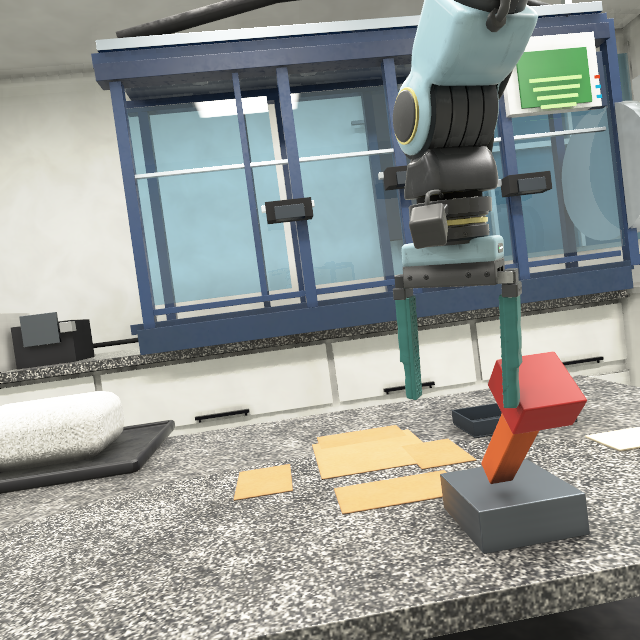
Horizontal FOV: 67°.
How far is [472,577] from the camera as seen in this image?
1.665ft

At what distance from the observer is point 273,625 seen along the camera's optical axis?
47.2 cm

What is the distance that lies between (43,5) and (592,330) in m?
3.971

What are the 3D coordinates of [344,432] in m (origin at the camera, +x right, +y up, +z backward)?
(0.058, -0.266, -1.138)

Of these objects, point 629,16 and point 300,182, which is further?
point 629,16

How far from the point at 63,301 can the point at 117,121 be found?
2227mm

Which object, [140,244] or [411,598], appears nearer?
[411,598]

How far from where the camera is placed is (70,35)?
137.51 inches

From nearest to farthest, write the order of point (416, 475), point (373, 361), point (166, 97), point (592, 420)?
1. point (416, 475)
2. point (592, 420)
3. point (373, 361)
4. point (166, 97)

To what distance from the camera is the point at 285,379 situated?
2546 millimetres

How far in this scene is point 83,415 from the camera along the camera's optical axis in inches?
43.41

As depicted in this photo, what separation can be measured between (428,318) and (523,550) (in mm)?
2044

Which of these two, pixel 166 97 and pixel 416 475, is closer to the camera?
pixel 416 475

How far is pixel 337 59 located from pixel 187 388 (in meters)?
1.816

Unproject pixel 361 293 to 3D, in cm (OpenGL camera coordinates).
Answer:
(36.7, 23.4, -425.7)

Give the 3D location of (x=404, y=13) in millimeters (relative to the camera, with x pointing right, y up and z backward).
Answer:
(660, 2394, -3763)

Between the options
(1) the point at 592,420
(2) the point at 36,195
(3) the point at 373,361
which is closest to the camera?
(1) the point at 592,420

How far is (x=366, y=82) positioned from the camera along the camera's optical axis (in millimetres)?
2932

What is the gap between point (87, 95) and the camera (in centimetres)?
401.1

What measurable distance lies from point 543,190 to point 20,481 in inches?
96.25

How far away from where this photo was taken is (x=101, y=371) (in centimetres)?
247.7

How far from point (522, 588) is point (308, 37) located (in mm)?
2535

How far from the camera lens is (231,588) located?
0.546 m
